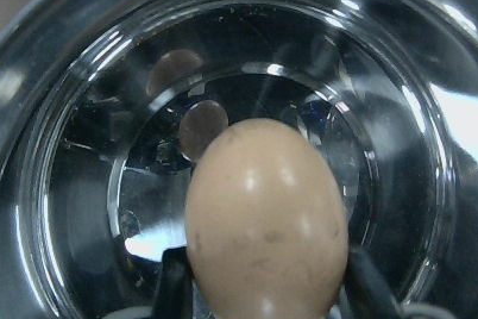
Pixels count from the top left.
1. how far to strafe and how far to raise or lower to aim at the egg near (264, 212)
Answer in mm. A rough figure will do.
1 mm left and 26 mm up
